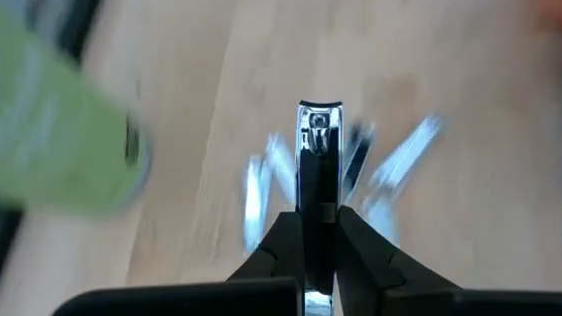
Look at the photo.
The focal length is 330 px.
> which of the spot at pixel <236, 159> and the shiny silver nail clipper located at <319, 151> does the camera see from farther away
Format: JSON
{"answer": "spot at pixel <236, 159>"}
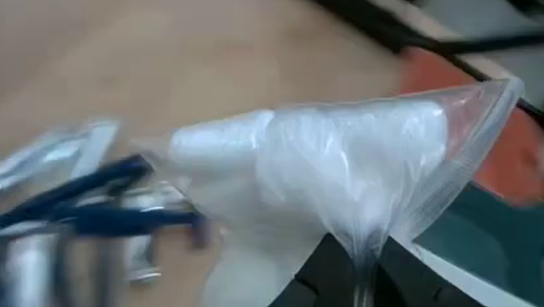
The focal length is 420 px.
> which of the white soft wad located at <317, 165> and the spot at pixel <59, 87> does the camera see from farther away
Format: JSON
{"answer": "spot at pixel <59, 87>"}
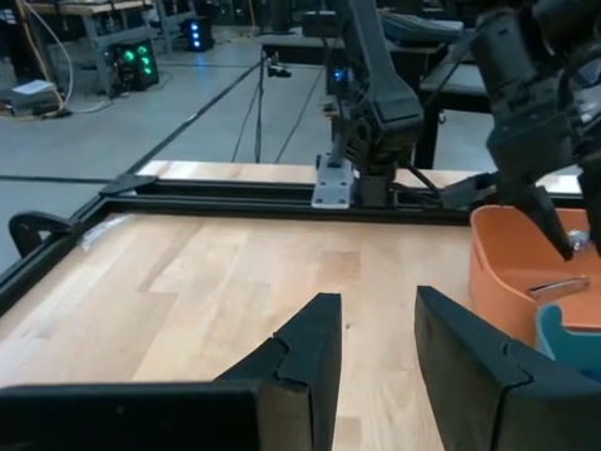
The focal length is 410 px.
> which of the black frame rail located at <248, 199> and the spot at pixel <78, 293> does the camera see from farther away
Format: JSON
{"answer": "black frame rail located at <248, 199>"}
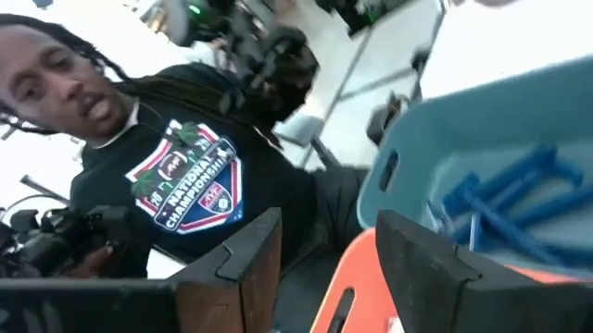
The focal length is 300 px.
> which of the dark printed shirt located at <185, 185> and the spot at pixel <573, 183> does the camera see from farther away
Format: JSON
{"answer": "dark printed shirt located at <185, 185>"}
